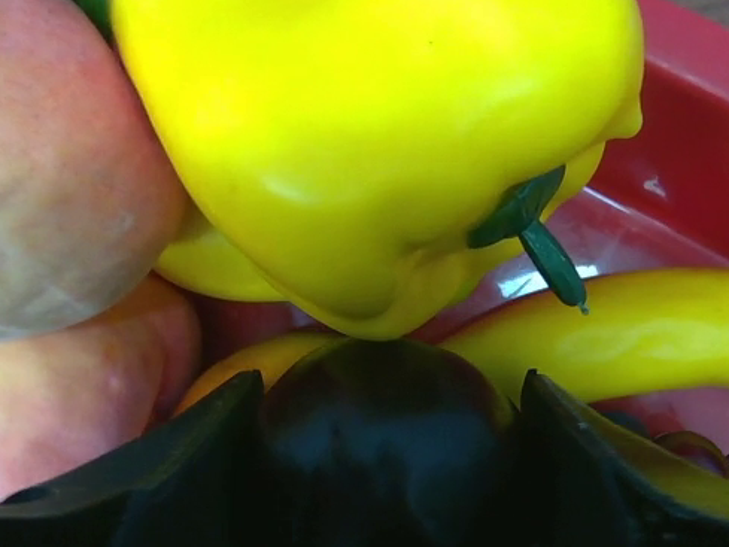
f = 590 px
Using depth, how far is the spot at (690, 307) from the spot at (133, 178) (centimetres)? 13.3
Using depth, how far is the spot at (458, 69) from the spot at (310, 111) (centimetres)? 2.0
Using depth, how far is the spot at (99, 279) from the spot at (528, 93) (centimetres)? 7.7
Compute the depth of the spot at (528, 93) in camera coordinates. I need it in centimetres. 7.2
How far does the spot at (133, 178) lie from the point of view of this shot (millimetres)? 98
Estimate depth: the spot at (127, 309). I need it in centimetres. 14.0
